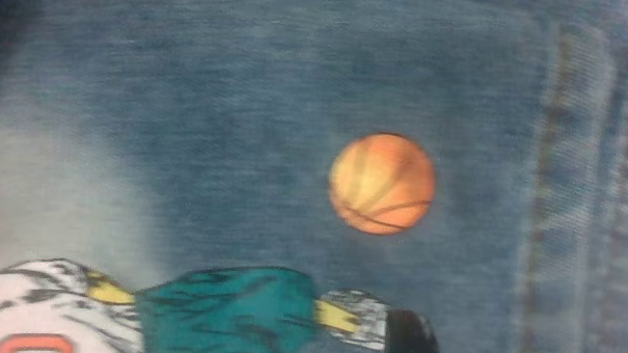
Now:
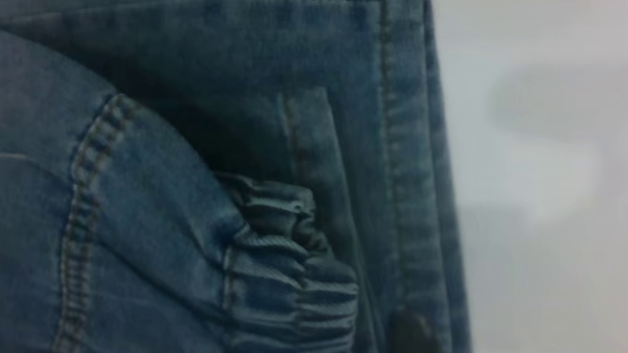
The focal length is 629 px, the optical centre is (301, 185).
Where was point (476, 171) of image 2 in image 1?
out of view
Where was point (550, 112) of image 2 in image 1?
out of view
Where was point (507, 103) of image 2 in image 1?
out of view
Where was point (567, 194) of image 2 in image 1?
out of view
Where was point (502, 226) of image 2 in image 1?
out of view
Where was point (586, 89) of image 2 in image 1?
out of view
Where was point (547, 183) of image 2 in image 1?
out of view
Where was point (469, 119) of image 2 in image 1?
out of view
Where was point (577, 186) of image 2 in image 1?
out of view
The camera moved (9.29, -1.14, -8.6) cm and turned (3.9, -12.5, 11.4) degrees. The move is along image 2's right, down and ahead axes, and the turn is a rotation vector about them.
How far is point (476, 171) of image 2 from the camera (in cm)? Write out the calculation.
In image 1: out of view, so can't triangulate
Depth by eye ~ 26.8 cm
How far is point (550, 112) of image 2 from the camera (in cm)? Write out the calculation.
In image 1: out of view, so can't triangulate
Depth by eye ~ 26.2 cm
